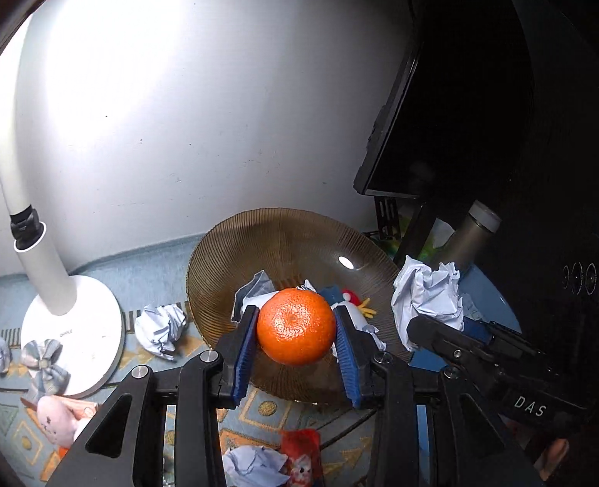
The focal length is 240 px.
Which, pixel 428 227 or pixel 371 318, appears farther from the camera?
pixel 428 227

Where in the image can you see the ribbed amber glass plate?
(281, 240)

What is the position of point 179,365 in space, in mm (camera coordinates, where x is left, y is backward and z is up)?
(123, -197, -125)

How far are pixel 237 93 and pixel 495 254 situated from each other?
53.5 cm

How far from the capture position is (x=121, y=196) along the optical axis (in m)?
0.211

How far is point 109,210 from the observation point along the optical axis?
210 mm

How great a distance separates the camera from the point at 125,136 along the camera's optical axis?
0.175 metres

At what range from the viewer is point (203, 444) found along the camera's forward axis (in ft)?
0.127

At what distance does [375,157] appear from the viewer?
0.230 metres

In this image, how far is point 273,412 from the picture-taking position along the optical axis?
19.0 centimetres

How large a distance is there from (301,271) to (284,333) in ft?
0.835

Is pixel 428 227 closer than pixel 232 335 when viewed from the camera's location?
No

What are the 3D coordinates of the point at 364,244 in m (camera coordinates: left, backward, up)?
(-0.097, -0.343, -0.001)

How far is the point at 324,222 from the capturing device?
35.5cm

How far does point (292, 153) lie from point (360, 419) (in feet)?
1.106

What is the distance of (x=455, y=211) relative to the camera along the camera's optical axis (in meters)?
0.390

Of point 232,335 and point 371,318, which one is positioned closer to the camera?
point 232,335

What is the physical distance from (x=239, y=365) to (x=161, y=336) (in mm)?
153
